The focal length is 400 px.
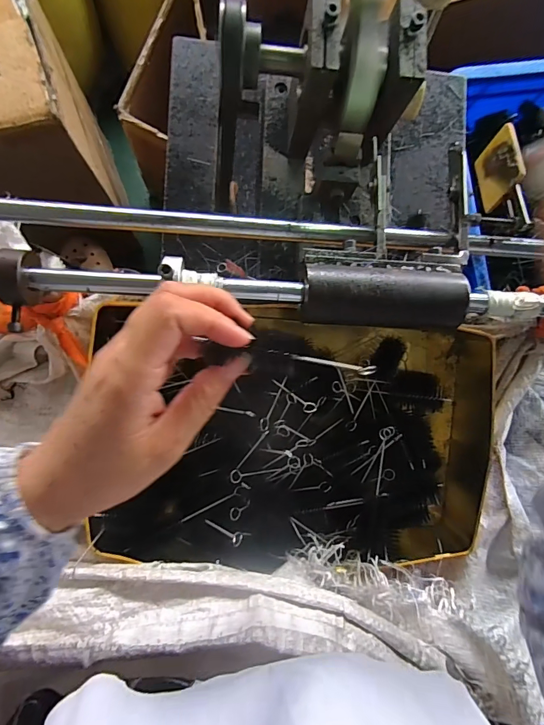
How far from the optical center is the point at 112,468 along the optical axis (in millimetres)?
170

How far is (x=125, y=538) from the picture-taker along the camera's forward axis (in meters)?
0.34

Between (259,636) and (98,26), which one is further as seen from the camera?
(98,26)

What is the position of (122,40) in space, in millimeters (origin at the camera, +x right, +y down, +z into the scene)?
(-332, -717, 895)

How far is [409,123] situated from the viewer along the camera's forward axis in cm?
43.2

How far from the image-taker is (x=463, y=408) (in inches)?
16.49

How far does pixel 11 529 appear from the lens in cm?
17.4

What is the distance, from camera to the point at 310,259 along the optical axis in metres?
0.29

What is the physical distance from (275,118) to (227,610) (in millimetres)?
430

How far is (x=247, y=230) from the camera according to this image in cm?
30.5

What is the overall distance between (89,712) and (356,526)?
9.48 inches

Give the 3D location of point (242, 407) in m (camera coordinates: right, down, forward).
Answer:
(-0.024, 0.036, 0.327)

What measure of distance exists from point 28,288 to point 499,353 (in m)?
0.42

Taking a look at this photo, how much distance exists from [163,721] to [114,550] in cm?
17.9

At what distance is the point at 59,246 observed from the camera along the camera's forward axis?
2.515 ft

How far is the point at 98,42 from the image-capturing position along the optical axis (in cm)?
89.2

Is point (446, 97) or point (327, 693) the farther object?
point (446, 97)

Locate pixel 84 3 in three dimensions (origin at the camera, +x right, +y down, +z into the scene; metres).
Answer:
(-0.363, -0.696, 0.781)

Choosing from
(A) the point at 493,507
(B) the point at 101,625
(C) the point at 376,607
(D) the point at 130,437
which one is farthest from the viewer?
(A) the point at 493,507

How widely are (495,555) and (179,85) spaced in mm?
564

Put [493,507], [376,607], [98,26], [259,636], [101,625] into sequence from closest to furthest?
1. [259,636]
2. [101,625]
3. [376,607]
4. [493,507]
5. [98,26]

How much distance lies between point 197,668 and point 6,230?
0.34m

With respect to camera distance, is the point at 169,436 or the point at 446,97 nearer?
the point at 169,436
